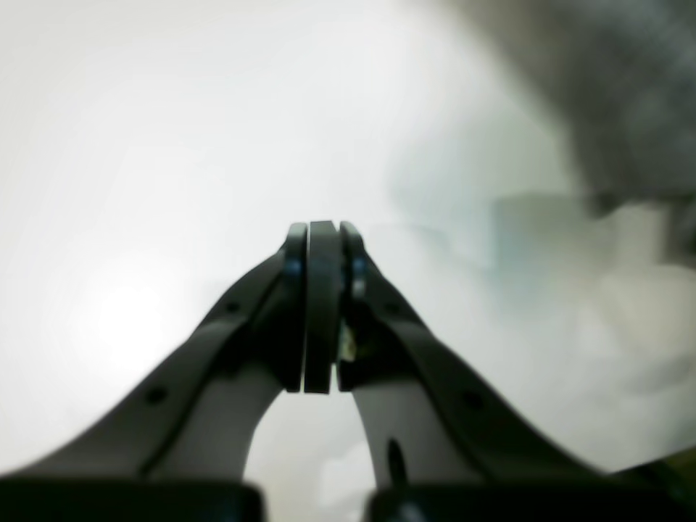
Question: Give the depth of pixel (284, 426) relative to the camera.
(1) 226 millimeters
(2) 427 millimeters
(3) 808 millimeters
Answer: 1

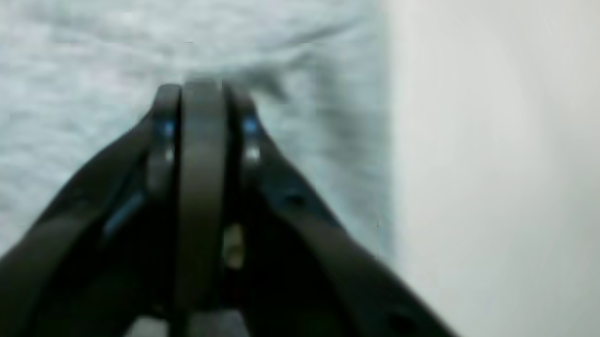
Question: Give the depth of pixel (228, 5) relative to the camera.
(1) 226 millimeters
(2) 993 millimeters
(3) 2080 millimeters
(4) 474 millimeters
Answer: 1

